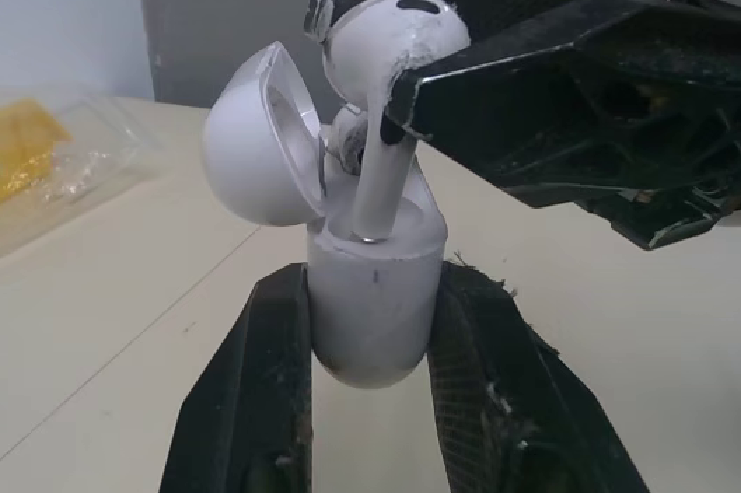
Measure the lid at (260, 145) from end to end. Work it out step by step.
True span ~ 2.5 cm
Opposite edges: (255, 55), (266, 224)
Span in the image = sqrt((266 - 255)**2 + (224 - 55)**2) = 169 px
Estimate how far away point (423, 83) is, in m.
0.06
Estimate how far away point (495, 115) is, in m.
0.06
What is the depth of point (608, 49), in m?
0.06
